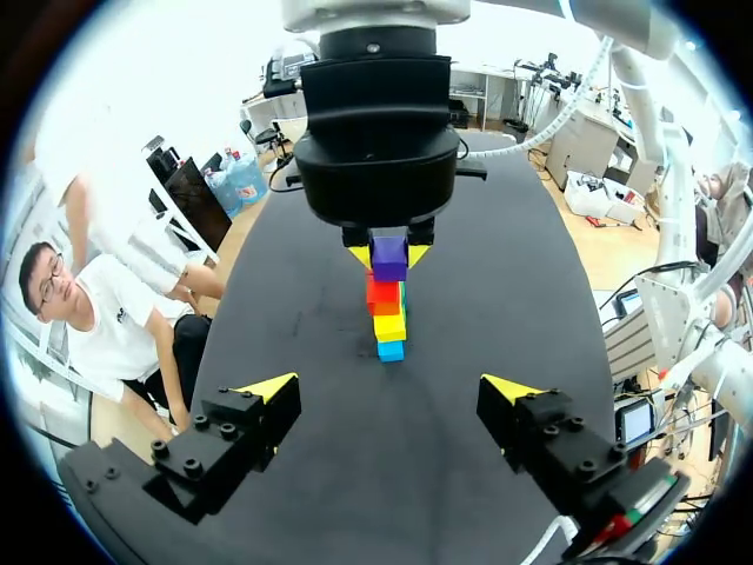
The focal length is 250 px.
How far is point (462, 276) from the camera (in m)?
0.374
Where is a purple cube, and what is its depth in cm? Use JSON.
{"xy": [388, 250], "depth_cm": 22.3}
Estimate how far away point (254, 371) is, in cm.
32.0
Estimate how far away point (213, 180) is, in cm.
146.8
